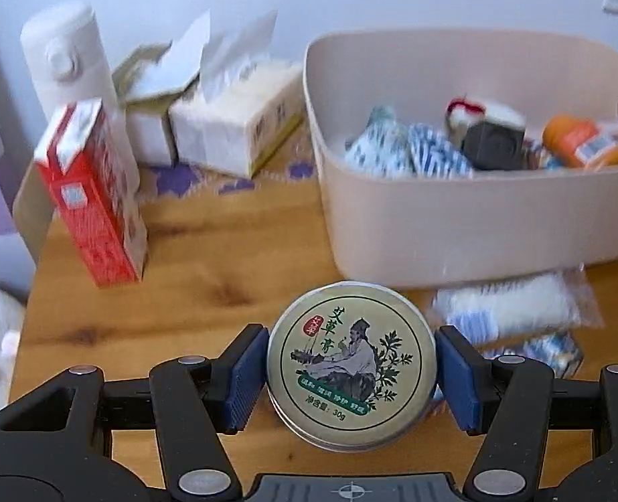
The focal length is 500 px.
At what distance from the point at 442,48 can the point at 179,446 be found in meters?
0.423

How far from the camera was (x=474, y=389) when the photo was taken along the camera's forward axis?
0.330ft

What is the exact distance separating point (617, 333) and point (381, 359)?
0.856 feet

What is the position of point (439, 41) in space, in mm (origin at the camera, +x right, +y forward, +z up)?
(114, 409, 188)

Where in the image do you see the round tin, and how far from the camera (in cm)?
[352,363], 12.5 cm

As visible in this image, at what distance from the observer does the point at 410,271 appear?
31.0cm

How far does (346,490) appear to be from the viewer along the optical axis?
0.208ft

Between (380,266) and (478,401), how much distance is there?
21.1 centimetres

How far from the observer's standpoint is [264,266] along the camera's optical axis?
362mm

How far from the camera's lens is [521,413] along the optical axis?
0.258 feet

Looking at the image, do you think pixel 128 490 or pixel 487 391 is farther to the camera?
pixel 487 391

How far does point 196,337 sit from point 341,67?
0.255m

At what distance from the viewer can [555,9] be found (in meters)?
0.516

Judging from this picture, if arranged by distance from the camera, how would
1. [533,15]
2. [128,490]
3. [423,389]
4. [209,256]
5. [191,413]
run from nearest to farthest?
[128,490] < [191,413] < [423,389] < [209,256] < [533,15]

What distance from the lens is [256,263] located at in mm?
365

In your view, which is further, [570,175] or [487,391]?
[570,175]

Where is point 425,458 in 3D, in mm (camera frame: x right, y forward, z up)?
(64, 260, -118)

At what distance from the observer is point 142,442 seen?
274 millimetres
